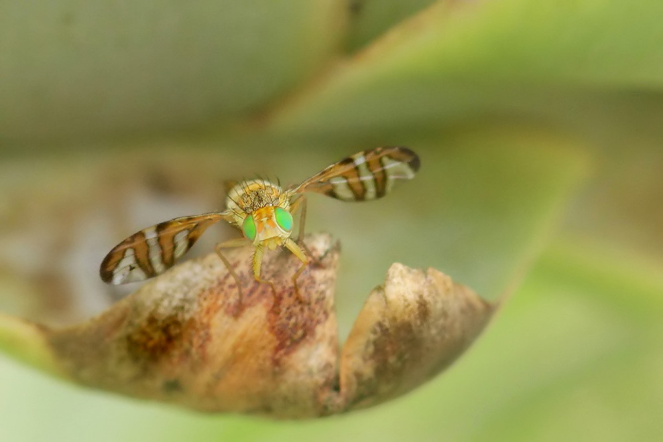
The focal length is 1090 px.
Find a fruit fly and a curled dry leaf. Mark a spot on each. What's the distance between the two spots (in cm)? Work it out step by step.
Fruit fly: pixel (258, 216), depth ≈ 3.6 cm
Curled dry leaf: pixel (271, 337), depth ≈ 3.1 cm
Difference across the image ≈ 0.4 cm
Depth difference = 3.6 − 3.1 = 0.5 cm
Straight-line distance = √(difference across the image² + depth difference²) = √(0.4² + 0.5²) = 0.6 cm
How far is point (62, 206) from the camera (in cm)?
3.5
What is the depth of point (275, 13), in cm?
3.4
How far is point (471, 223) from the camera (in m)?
0.04
